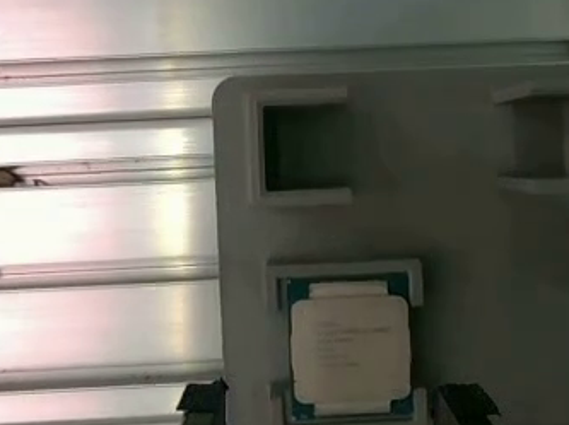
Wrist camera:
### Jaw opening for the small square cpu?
44 millimeters

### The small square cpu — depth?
244 millimeters

